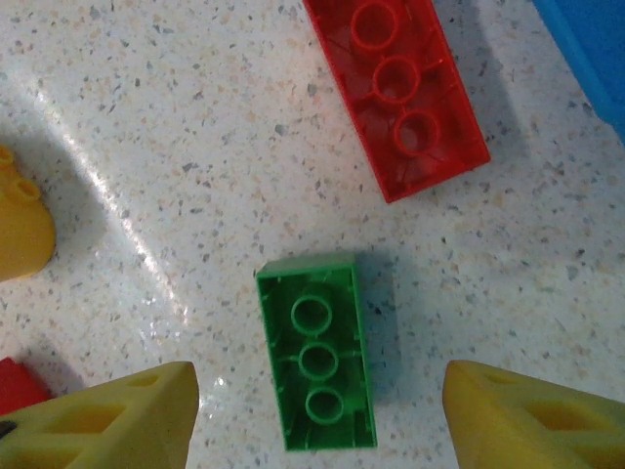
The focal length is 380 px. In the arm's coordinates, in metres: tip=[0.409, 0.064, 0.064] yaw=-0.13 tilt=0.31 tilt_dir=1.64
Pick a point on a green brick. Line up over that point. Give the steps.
Green brick: pixel (317, 363)
Going straight down, the gripper lands at: (325, 330)
Gap right in the image ≈ -0.003 m
Gap up in the image ≈ -0.015 m
Image right, in the arm's axes = (cos(yaw), sin(yaw)) = (cos(-0.13), sin(-0.13)) = (0.992, -0.130)
Image up, in the arm's axes = (-sin(yaw), cos(yaw)) = (0.130, 0.992)
Move = gap right · image right + gap up · image up = -0.003 · (0.992, -0.130) + (-0.015) · (0.130, 0.992) = (-0.005, -0.014) m
Goal = tip + move = (0.409, 0.064) + (-0.005, -0.014) = (0.404, 0.050) m
Length of the move = √((-0.005)² + (-0.014)²) = 0.015 m
Lined up to begin with (within 0.02 m)? 0.015 < 0.02, so yes
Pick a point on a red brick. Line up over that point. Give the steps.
Red brick: pixel (395, 93)
Going straight down, the gripper lands at: (325, 330)
Gap right in the image ≈ 0.022 m
Gap up in the image ≈ 0.074 m
Image right, in the arm's axes = (cos(yaw), sin(yaw)) = (cos(-0.13), sin(-0.13)) = (0.992, -0.130)
Image up, in the arm's axes = (-sin(yaw), cos(yaw)) = (0.130, 0.992)
Move = gap right · image right + gap up · image up = 0.022 · (0.992, -0.130) + 0.074 · (0.130, 0.992) = (0.031, 0.071) m
Goal = tip + move = (0.409, 0.064) + (0.031, 0.071) = (0.440, 0.135) m
Length of the move = √(0.031² + 0.071²) = 0.077 m
Lined up to begin with (within 0.02 m)? 0.077 ≥ 0.02, so no
